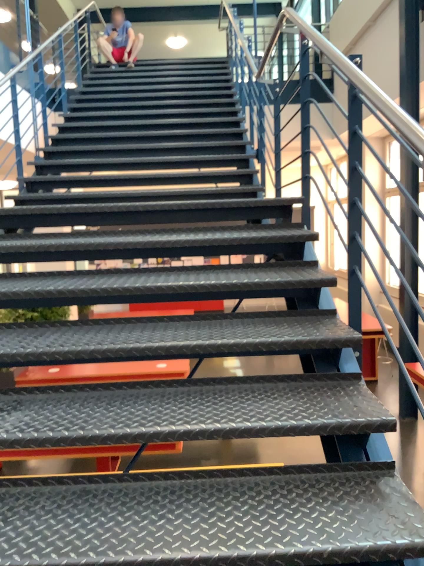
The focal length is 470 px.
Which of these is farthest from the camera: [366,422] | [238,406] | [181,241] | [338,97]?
[181,241]

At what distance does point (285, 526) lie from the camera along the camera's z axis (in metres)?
1.17

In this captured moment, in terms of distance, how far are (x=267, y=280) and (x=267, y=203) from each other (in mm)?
747

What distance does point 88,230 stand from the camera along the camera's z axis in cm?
243

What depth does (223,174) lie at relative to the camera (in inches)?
168

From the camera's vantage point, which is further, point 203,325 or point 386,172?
point 203,325

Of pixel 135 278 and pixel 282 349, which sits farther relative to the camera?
pixel 135 278

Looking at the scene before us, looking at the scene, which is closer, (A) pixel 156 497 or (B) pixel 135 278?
(A) pixel 156 497

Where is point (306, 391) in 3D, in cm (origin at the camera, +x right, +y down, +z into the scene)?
(32, 38, 157)

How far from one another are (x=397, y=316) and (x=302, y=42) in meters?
1.81

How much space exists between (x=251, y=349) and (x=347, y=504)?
59 cm

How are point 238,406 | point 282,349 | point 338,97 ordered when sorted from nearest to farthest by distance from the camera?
point 238,406 → point 282,349 → point 338,97

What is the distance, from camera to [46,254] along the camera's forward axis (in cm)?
227

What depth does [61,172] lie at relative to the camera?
14.4 ft

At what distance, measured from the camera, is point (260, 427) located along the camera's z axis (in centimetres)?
138

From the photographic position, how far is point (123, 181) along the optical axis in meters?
4.23

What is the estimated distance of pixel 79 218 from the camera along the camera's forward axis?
250 cm

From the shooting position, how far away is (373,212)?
66.1 inches

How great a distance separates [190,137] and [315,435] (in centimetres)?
403

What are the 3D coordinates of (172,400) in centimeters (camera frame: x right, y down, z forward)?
(-13, 40, 155)

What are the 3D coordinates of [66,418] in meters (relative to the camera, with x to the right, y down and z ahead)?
(-0.44, 0.43, 1.45)

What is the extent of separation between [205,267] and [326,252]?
61cm

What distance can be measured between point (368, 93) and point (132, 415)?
1.15m
